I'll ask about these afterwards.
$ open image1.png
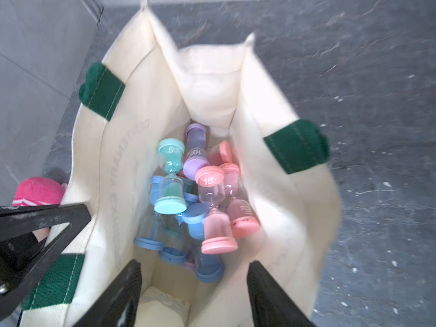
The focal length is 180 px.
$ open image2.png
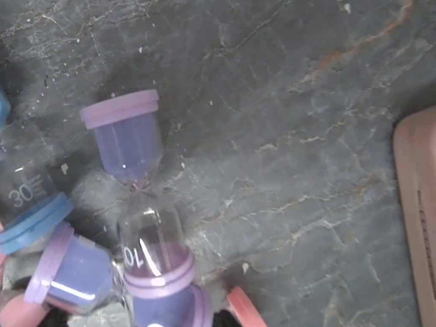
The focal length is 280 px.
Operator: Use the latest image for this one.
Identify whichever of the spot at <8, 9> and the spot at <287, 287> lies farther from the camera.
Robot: spot at <287, 287>
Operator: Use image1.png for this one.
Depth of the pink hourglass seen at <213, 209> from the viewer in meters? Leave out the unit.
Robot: 0.245
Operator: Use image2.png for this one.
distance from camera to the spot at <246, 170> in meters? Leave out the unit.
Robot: 0.201
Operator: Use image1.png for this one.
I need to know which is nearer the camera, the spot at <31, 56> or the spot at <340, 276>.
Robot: spot at <340, 276>
